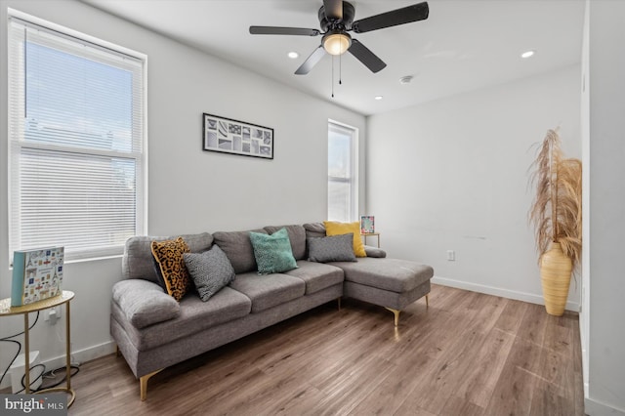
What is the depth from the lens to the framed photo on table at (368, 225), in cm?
430.5
